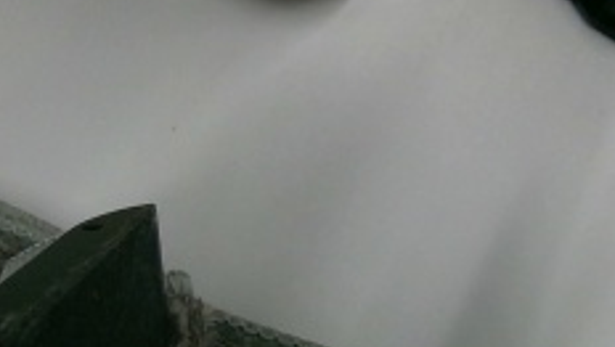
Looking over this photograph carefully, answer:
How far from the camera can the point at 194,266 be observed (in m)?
0.16

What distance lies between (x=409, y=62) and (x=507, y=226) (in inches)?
2.48

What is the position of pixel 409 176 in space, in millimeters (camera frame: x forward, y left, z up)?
(172, -31, -1)

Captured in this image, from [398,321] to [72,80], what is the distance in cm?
12.4

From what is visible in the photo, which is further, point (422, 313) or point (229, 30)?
point (229, 30)

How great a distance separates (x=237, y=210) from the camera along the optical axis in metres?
0.17

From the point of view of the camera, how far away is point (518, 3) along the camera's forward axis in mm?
199

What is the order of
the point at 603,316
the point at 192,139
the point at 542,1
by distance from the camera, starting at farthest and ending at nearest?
the point at 542,1
the point at 192,139
the point at 603,316

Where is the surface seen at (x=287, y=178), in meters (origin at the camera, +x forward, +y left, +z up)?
(0.172, 0.005, -0.002)

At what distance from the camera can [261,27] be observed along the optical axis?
0.20 metres

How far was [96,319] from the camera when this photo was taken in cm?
7.7

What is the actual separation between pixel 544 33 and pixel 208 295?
141 mm

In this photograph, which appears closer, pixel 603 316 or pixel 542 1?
pixel 603 316

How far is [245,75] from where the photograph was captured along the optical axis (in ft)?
0.61

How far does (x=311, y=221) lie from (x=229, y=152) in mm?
33

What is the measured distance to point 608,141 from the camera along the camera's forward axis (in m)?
0.17

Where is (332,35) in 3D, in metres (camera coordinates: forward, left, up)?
(0.194, -0.009, 0.046)

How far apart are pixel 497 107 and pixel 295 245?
0.08m

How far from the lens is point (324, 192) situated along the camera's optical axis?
170 millimetres

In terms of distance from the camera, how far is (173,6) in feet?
0.65

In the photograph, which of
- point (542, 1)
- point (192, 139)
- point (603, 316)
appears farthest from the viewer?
point (542, 1)

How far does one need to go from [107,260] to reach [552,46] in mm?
166

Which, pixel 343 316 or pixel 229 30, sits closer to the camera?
pixel 343 316
